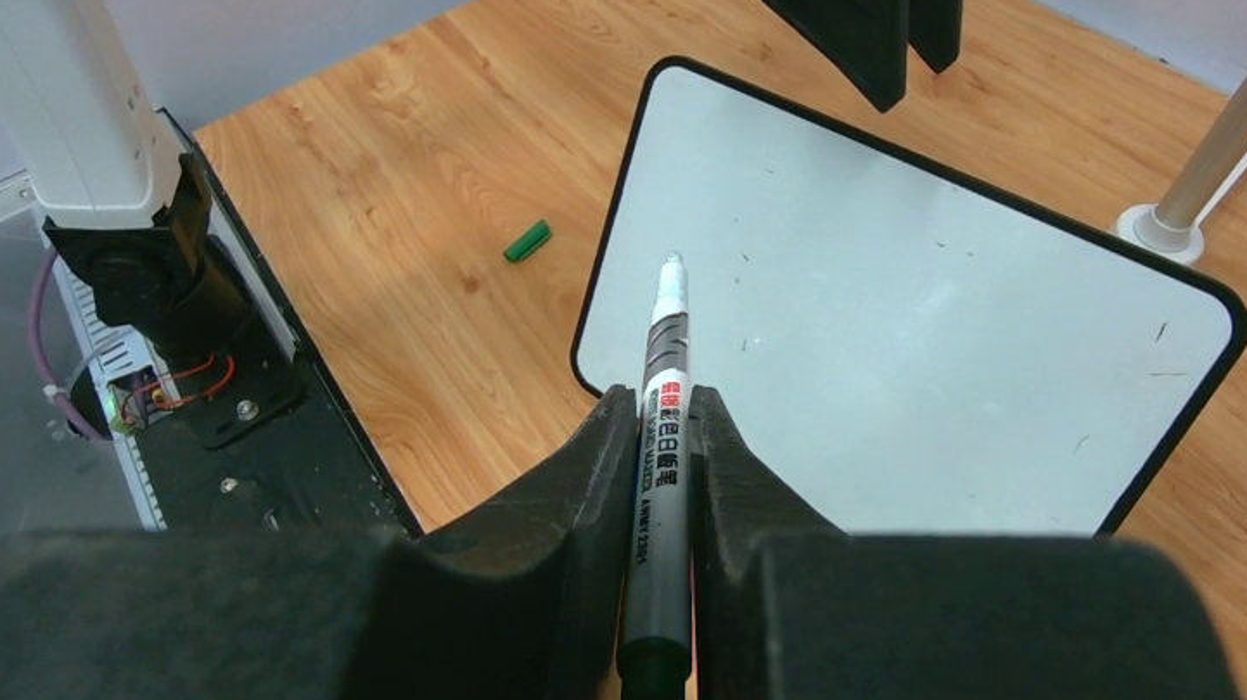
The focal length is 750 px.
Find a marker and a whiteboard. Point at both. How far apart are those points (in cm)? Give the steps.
Marker: at (654, 655), depth ≈ 9.1 cm
Whiteboard: at (964, 362), depth ≈ 33.4 cm
Gap across the image ≈ 12.7 cm
Depth gap = 33.4 - 9.1 = 24.3 cm
Straight-line distance = √(gap across the image² + depth gap²) = √(12.7² + 24.3²) = 27.4 cm
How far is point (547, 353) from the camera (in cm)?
51.8
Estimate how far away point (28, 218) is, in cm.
63.5
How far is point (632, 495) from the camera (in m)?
0.118
